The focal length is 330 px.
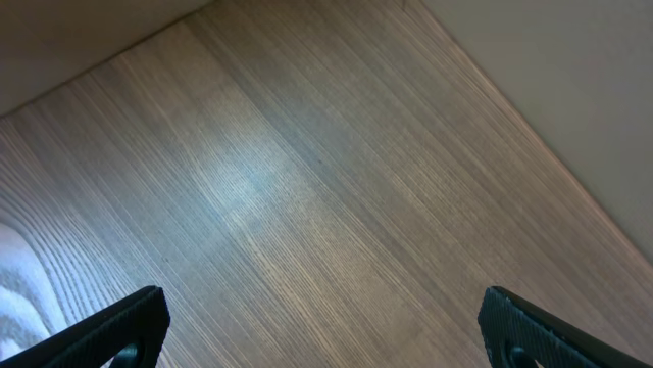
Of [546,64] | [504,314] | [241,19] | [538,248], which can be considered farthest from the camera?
[241,19]

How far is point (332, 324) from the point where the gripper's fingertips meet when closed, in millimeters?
285

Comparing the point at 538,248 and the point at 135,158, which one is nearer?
the point at 135,158

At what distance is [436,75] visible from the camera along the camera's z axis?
44.1cm

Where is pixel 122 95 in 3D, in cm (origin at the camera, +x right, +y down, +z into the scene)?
(-24.4, -10.6, 39.0)

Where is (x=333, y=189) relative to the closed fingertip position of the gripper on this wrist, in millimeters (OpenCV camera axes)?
(7, -28, 295)

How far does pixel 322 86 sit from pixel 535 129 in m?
0.287

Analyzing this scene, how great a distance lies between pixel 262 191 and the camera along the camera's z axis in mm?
381

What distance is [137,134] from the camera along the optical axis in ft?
1.249

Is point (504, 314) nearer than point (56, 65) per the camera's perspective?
Yes

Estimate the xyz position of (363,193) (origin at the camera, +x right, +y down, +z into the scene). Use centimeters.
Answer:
(4.2, 1.0, 39.3)

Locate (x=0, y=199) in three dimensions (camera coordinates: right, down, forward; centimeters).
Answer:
(-35.0, 1.6, 35.0)

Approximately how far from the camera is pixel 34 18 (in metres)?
0.311

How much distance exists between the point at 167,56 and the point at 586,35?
460 millimetres

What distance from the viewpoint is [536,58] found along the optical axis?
37.9 cm

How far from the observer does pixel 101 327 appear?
0.225ft

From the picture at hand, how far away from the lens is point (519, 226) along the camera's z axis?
0.405m

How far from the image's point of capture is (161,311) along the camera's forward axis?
93mm

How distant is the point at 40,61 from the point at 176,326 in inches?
12.30

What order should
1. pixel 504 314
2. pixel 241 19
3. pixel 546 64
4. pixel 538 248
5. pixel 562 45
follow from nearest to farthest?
pixel 504 314 < pixel 562 45 < pixel 546 64 < pixel 538 248 < pixel 241 19

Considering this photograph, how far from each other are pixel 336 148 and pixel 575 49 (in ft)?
0.891

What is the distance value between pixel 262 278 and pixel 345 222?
0.111 meters

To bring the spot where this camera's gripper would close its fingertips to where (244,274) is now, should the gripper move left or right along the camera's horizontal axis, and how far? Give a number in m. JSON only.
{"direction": "left", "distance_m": 0.090}

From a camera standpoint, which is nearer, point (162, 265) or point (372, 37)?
point (162, 265)

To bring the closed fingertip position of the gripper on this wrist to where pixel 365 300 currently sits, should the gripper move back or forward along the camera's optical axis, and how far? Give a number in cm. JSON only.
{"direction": "forward", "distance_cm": 27.0}

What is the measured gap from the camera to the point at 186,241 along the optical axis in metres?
0.360

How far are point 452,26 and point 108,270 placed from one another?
0.514 metres
